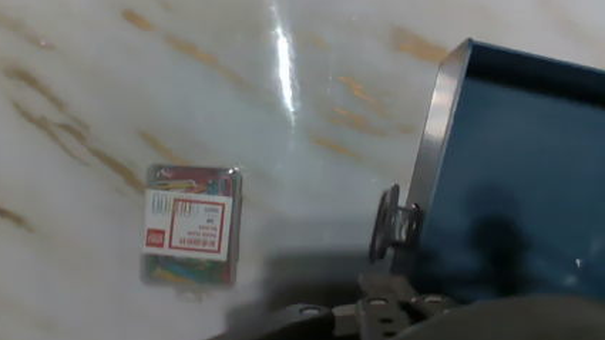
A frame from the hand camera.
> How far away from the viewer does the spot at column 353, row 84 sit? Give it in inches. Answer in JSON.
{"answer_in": 15.1}
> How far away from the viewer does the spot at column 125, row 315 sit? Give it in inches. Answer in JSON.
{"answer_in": 15.2}
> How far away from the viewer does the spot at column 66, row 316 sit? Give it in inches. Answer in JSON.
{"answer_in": 15.2}
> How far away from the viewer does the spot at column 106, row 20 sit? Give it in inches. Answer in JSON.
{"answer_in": 14.7}
